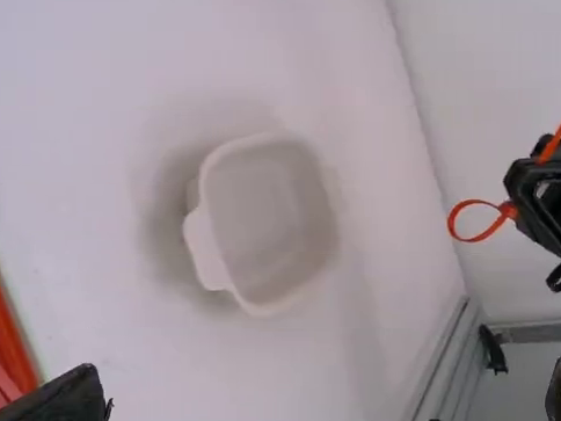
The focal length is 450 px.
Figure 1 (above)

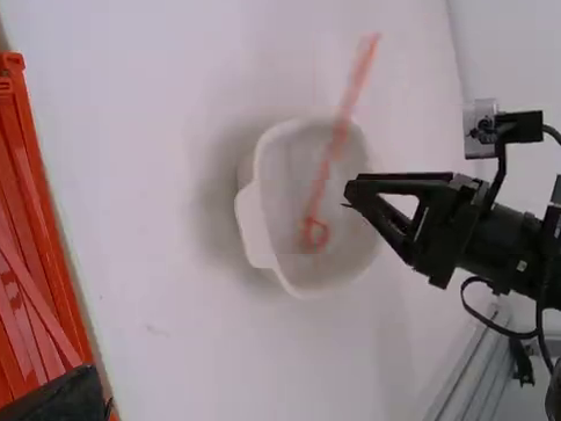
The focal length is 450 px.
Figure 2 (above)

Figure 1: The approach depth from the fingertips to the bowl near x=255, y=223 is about 317 millimetres.
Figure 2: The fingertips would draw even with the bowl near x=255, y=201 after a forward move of 225 millimetres.
